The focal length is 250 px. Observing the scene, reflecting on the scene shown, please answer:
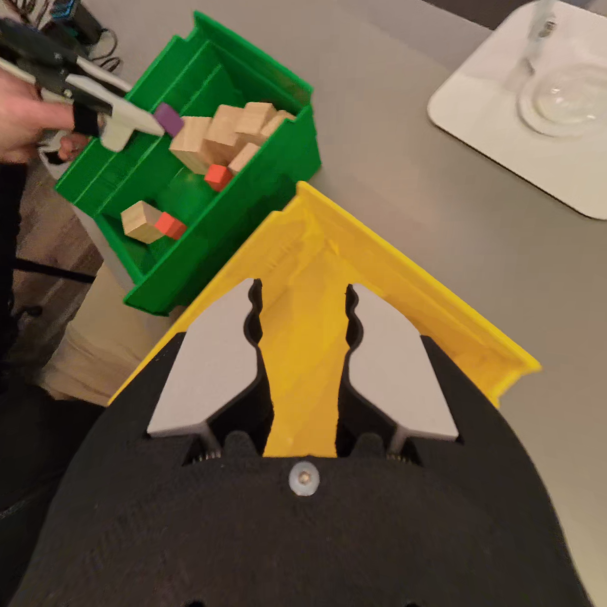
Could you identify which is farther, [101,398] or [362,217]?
[101,398]

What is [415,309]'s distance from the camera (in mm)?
242

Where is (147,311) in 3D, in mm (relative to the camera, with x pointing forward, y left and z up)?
(294, 180, -9)

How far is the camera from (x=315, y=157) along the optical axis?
1.014 feet

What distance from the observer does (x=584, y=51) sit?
25.6cm

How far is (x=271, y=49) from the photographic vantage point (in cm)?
38.8

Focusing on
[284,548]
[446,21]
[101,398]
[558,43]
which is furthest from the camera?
[101,398]

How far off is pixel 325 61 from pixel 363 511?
0.487 metres

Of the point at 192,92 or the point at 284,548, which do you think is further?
the point at 192,92

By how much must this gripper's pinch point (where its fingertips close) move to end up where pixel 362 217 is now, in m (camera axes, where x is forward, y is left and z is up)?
(0.162, -0.070, 0.093)

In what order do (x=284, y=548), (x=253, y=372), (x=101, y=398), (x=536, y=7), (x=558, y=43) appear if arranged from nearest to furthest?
(x=284, y=548) < (x=253, y=372) < (x=536, y=7) < (x=558, y=43) < (x=101, y=398)

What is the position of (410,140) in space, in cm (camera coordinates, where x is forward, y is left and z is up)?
(30.2, -12.7, 19.3)

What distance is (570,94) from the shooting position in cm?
24.9

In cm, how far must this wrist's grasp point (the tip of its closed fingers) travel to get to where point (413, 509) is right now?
11.0

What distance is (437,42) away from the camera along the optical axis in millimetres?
310

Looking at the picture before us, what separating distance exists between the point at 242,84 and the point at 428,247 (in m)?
0.326

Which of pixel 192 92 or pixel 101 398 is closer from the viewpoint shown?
pixel 192 92

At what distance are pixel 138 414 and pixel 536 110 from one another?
40.6 centimetres

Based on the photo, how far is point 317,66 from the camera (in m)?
0.358

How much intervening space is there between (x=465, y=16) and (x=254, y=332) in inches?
18.30

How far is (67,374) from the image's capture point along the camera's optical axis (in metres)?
0.413

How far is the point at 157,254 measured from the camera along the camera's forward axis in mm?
387

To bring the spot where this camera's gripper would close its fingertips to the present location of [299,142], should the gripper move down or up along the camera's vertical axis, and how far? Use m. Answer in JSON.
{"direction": "up", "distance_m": 0.160}

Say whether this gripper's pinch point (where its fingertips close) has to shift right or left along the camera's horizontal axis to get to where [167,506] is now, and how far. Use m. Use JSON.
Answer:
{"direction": "left", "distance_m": 0.025}

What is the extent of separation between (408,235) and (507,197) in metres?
0.101

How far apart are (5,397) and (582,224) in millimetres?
668

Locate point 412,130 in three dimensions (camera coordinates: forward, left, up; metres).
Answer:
(0.303, -0.129, 0.207)
